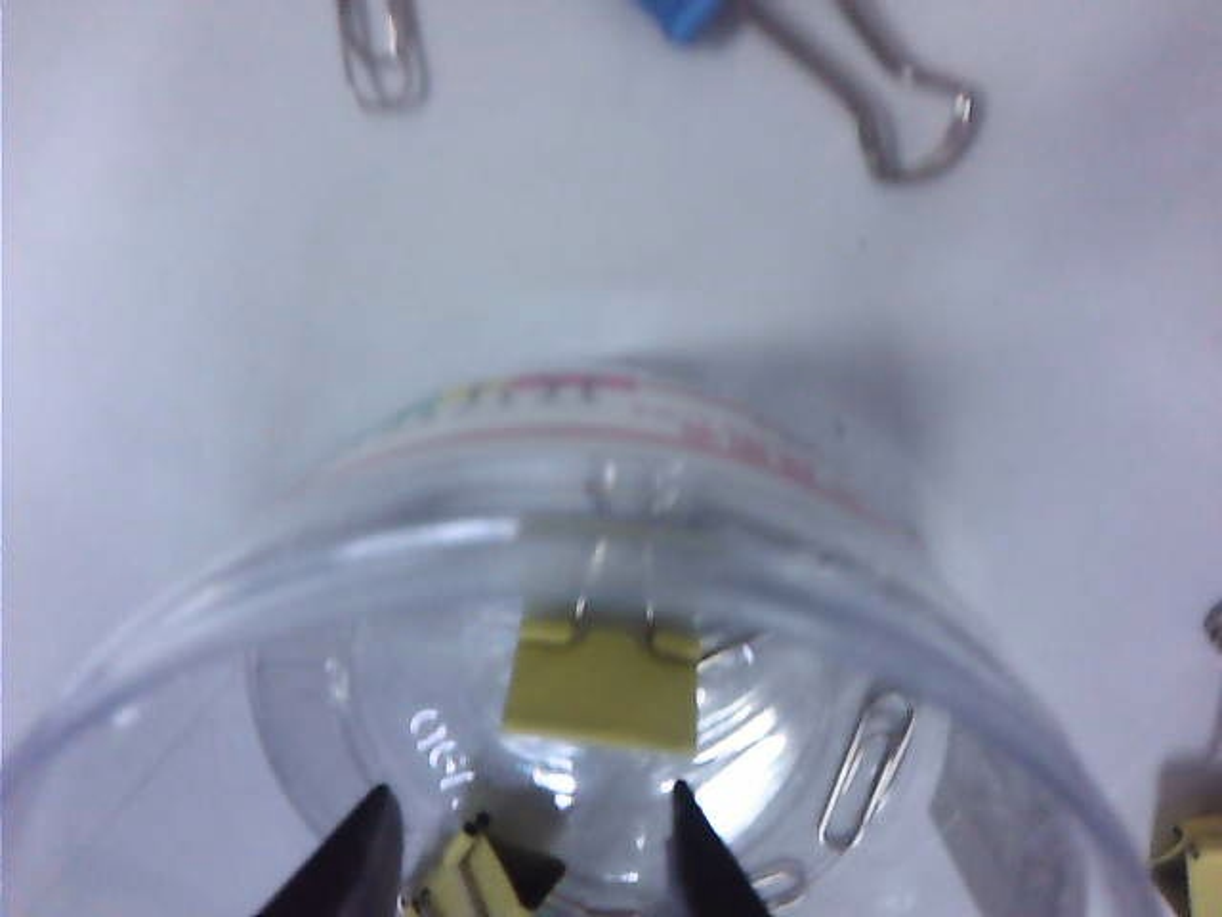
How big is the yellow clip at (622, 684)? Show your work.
True size ≈ 2.4 cm
Edges: (515, 673), (693, 692)
Size in the image = sqrt((693 - 515)^2 + (692 - 673)^2) = 179 px
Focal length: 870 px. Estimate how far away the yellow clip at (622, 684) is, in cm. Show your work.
Depth = focal length * true size / size in the image = 870 * 2.4 / 179 = 11.7 cm
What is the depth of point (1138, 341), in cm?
11.5
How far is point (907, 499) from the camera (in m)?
0.121
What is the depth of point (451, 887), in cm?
12.9
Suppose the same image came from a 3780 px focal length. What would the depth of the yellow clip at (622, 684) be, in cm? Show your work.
Depth = focal length * true size / size in the image = 3780 * 2.4 / 179 = 50.7 cm
